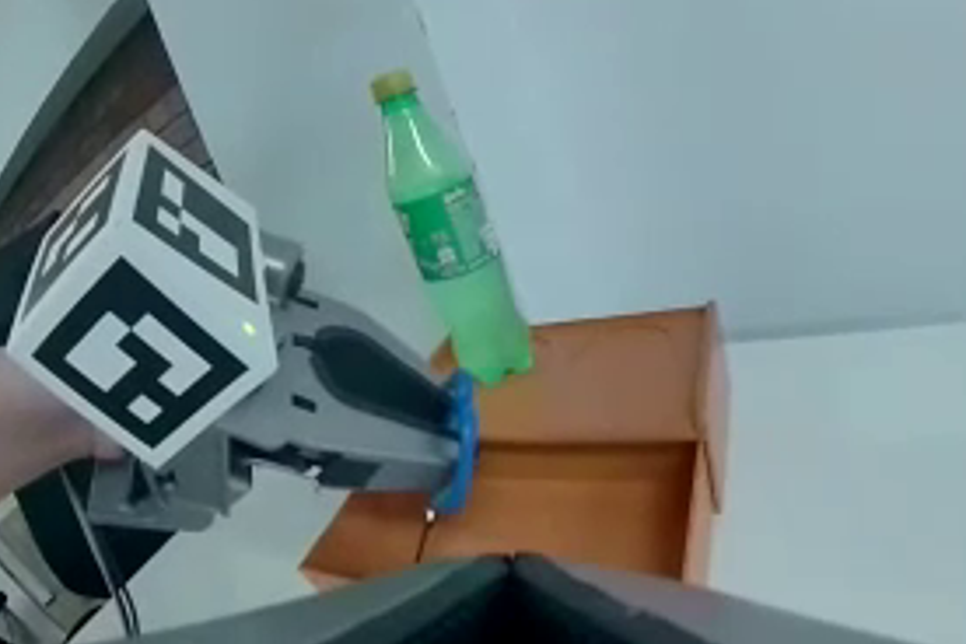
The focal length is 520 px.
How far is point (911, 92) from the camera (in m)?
0.448
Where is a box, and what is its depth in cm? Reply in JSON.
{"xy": [603, 446], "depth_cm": 32.4}
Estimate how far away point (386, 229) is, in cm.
57.6
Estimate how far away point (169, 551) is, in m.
0.435
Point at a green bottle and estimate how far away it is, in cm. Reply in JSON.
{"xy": [432, 183], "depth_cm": 34.4}
